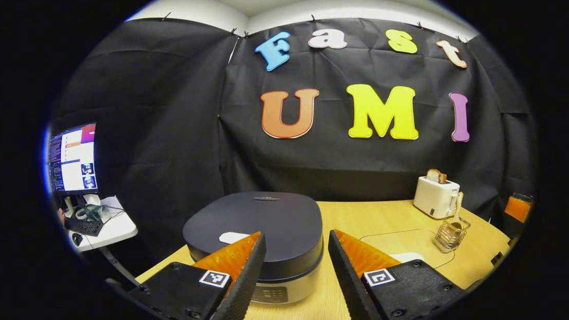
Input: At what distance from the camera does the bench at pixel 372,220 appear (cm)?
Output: approx. 50 centimetres
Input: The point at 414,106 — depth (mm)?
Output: approx. 537 millimetres
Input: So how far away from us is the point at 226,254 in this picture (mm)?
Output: approx. 98 millimetres
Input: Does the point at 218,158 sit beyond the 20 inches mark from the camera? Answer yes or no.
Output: yes
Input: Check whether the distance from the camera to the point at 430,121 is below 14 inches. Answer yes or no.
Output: no
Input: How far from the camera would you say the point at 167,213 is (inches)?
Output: approx. 26 inches
